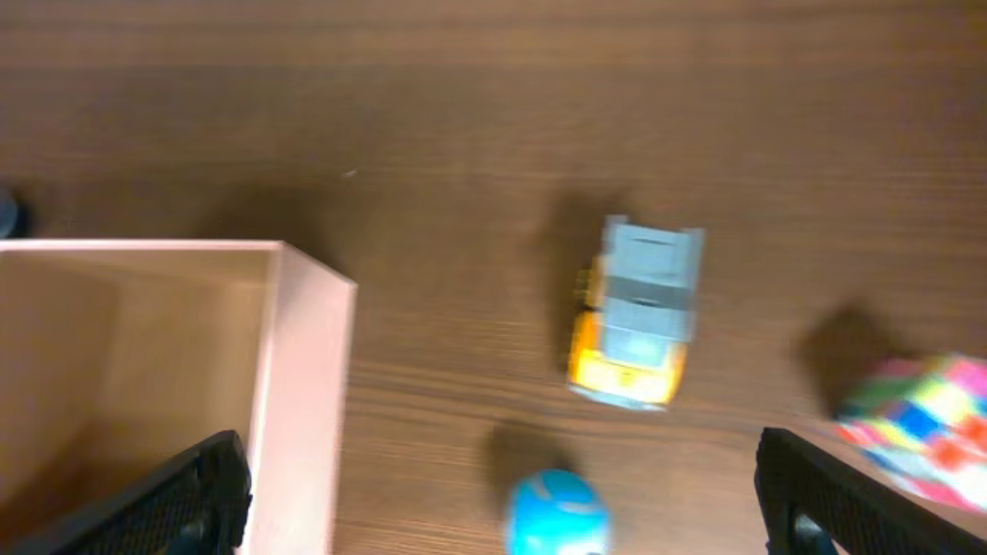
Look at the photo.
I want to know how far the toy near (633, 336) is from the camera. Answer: 27.2 centimetres
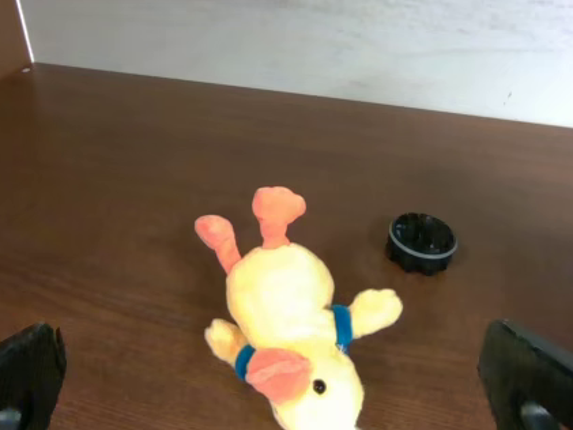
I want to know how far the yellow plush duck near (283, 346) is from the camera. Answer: 23.9 centimetres
